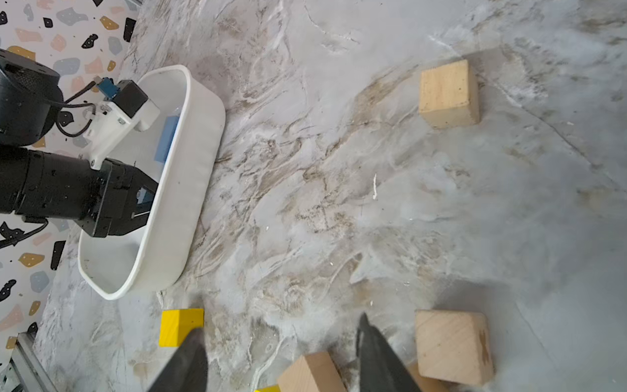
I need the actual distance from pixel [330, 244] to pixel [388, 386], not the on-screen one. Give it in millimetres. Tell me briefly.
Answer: The distance separating pixel [330, 244] and pixel [388, 386] is roughly 195 millimetres.
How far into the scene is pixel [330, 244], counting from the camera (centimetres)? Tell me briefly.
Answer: The distance between the lens and pixel [330, 244] is 27.3 centimetres.
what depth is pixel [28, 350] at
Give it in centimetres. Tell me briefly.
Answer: Along the camera's viewing axis, pixel [28, 350] is 58.9 centimetres out.
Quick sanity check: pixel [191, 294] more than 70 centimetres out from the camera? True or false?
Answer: False
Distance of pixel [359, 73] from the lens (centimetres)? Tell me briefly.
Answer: Looking through the camera, pixel [359, 73] is about 29.1 centimetres away.
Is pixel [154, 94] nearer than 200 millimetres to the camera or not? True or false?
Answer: False
